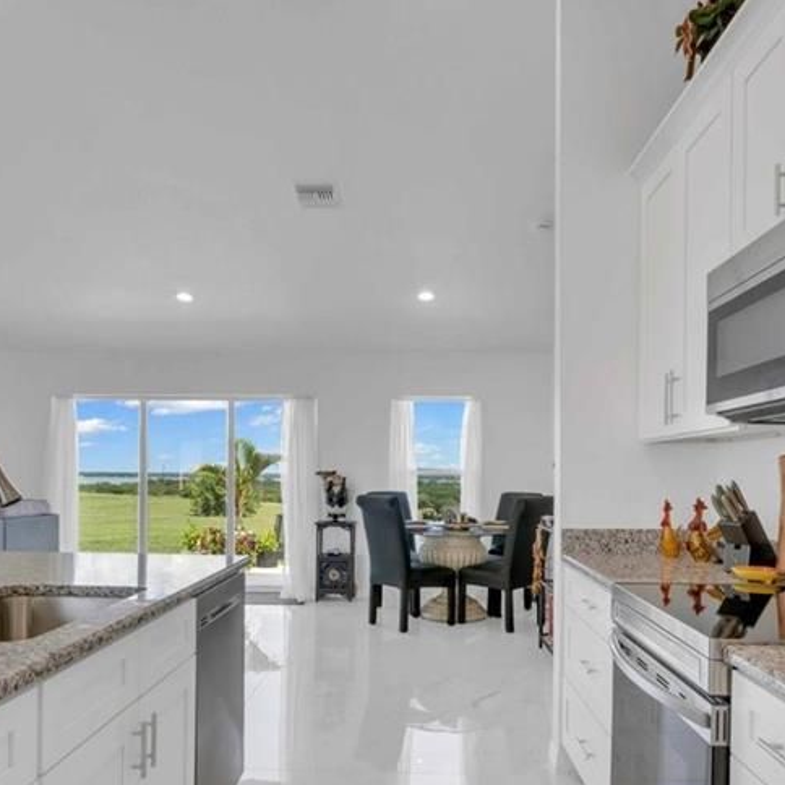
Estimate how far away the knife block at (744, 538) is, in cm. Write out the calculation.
Endpoints: (742, 513), (769, 567)
True size: about 19.8 cm
Size in the image = sqrt((769 - 742)^2 + (567 - 513)^2) = 60 px
Focal length: about 760 px
Depth = focal length * true size / size in the image = 760 * 19.8 / 60 = 250.8 cm
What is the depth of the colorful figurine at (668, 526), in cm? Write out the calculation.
Endpoints: (669, 500), (669, 560)
True size: about 21.8 cm
Size in the image = 560 - 500 = 60 px
Depth = focal length * true size / size in the image = 760 * 21.8 / 60 = 276.1 cm
